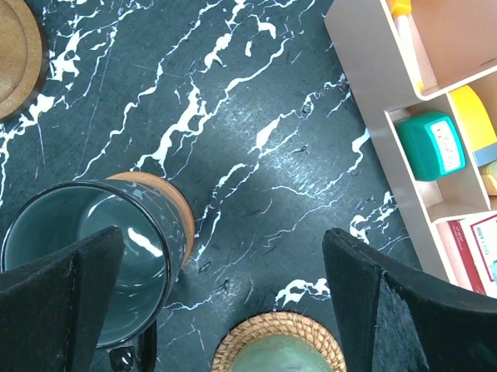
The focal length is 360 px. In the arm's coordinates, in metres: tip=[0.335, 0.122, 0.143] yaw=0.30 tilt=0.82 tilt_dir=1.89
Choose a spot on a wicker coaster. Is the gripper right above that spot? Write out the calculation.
Wicker coaster: pixel (289, 324)
Where the gripper would land: (230, 207)
Gap right in the picture ≈ 0.045 m
Gap up in the picture ≈ -0.092 m
Picture right, in the arm's axes = (cos(yaw), sin(yaw)) = (cos(0.30), sin(0.30)) = (0.955, 0.296)
Picture up, in the arm's axes = (-sin(yaw), cos(yaw)) = (-0.296, 0.955)
Move = gap right * picture right + gap up * picture up = 0.045 * (0.955, 0.296) + (-0.092) * (-0.296, 0.955) = (0.070, -0.075) m
Goal = tip + move = (0.335, 0.122) + (0.070, -0.075) = (0.405, 0.047) m
Length of the move = sqrt(0.070^2 + (-0.075)^2) = 0.103 m
Lined up (within 0.02 m)? 0.103 >= 0.02, so no
